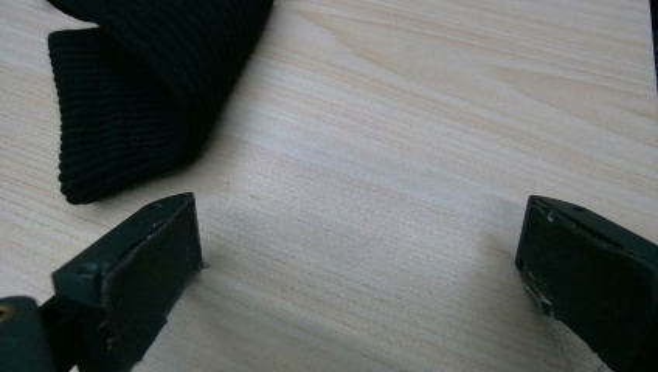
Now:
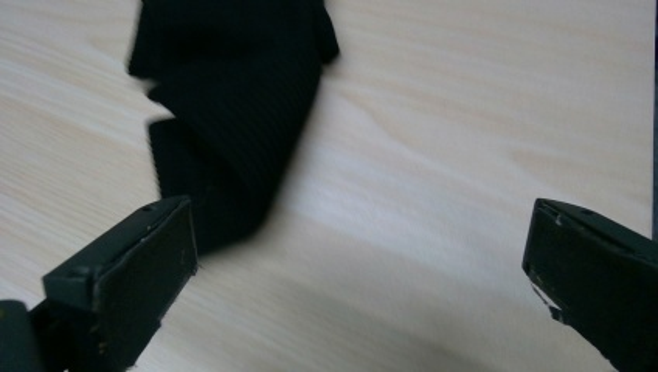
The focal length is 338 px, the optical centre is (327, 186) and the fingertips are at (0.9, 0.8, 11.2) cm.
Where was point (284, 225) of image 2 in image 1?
[225, 154]
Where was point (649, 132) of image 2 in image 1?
[649, 47]
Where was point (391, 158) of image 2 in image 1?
[360, 79]
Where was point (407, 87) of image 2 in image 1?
[377, 6]
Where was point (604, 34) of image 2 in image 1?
out of view
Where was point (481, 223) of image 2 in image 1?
[468, 146]
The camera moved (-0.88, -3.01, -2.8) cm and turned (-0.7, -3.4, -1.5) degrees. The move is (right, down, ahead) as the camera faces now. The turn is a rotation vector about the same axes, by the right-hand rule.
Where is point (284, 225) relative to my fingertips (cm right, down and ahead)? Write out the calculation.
Match in image 1: (225, 154)
Lens distortion: small
Corrected for the turn = (225, 154) rotated by (0.7, 3.4, 1.5) degrees = (247, 148)
Parallax in y = 148 - 225 = -77 px
Pixels from centre = 148 - 186 = -38 px
Depth = (focal length · move down - pixels from centre · move ahead) / parallax = (338 · (-3.01) - (-38) · (-2.8)) / (-77) = (-1017.38 - 106.4) / (-77) = -1123.78 / (-77) = 14.6 cm
Right of the camera = (x - centre x) · depth / focal length = (284 - 327) · 14.6 / 338 = -1.9 cm
Down from the camera = (y - centre y) · depth / focal length = (225 - 186) · 14.6 / 338 = 1.7 cm
Offset = (right, down, depth) - fingertips = (-1.9, 1.7, 14.6) - (0.9, 0.8, 11.2) = (-2.8, 0.9, 3.4) cm
Between the fingers? no
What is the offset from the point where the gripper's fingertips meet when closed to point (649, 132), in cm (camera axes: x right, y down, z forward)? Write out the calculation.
Match in image 1: (649, 47)
Lens distortion: small
Corrected for the turn = (649, 47) rotated by (0.7, 3.4, 1.5) degrees = (695, 43)
Parallax in y = 43 - 132 = -89 px
Pixels from centre = 43 - 186 = -143 px
Depth = (focal length · move down - pixels from centre · move ahead) / parallax = (338 · (-3.01) - (-143) · (-2.8)) / (-89) = (-1017.38 - 400.4) / (-89) = -1417.78 / (-89) = 15.9 cm
Right of the camera ≈ 15.3 cm
Down from the camera ≈ -2.6 cm
Offset = (right, down, depth) - fingertips = (15.3, -2.6, 15.9) - (0.9, 0.8, 11.2) = (14.4, -3.4, 4.7) cm
Between the fingers? no
